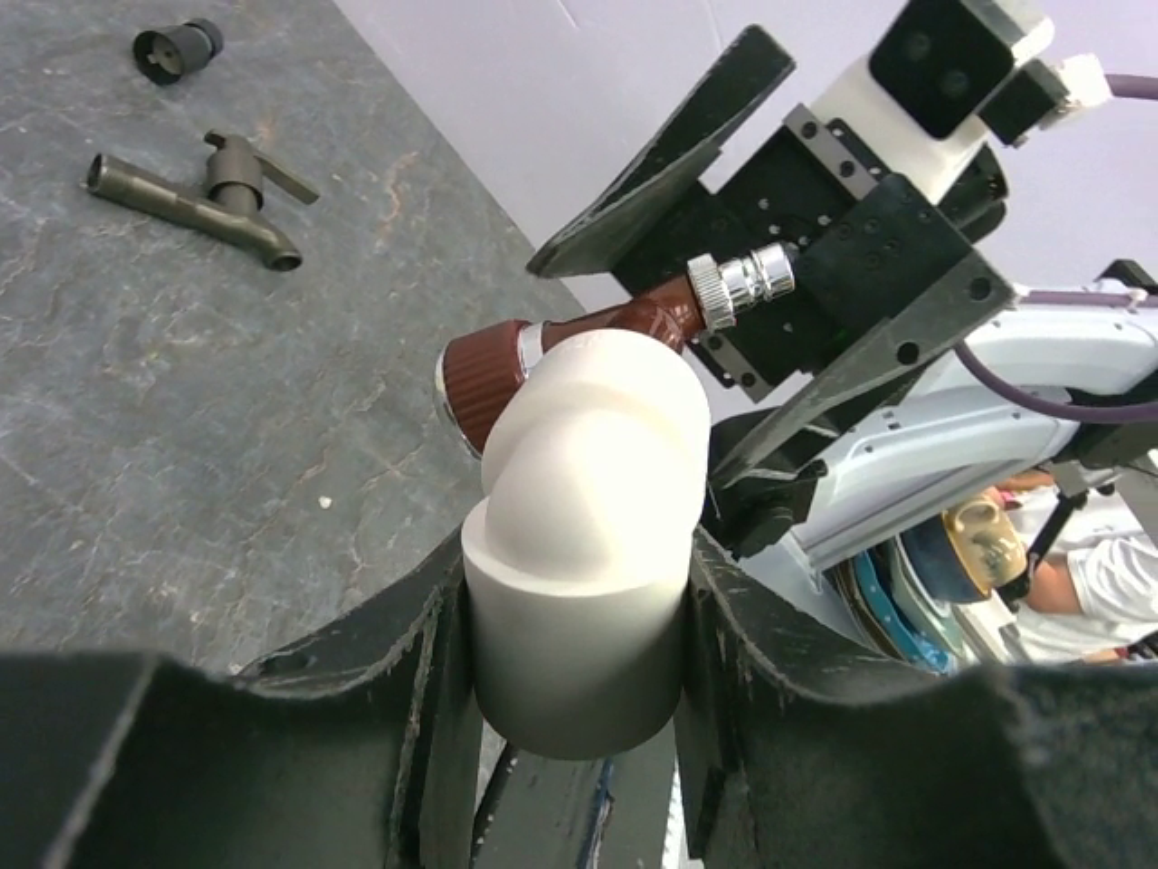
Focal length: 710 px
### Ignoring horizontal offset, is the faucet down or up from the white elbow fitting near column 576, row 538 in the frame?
up

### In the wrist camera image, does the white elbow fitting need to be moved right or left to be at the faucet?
left

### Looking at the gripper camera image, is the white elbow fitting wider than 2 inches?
no

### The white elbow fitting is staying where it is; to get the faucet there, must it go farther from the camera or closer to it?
closer

